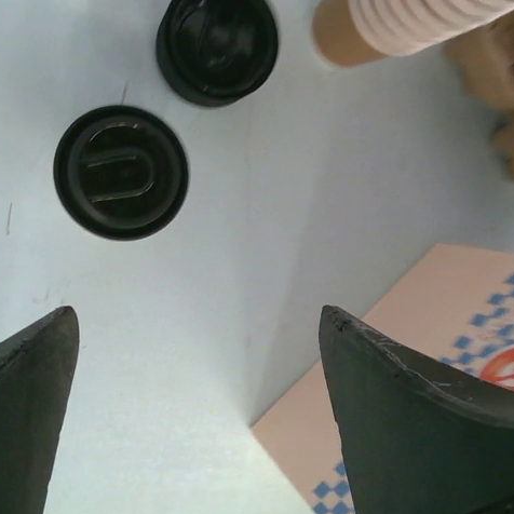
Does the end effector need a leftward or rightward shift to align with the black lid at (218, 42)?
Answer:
That's right.
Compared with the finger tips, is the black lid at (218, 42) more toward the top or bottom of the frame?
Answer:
The black lid at (218, 42) is closer to the top edge than the finger tips.
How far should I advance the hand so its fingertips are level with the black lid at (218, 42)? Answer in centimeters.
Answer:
About 27.9 cm.
